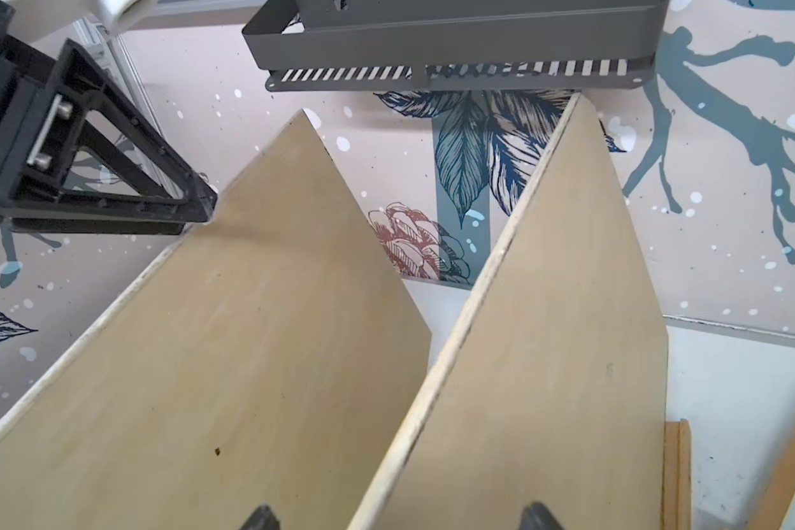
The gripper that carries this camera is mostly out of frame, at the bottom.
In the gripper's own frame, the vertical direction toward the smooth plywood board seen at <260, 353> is down.
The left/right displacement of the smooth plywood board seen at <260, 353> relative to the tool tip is 9.1 cm to the left.
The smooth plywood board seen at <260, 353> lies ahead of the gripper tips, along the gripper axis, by 16.4 cm.
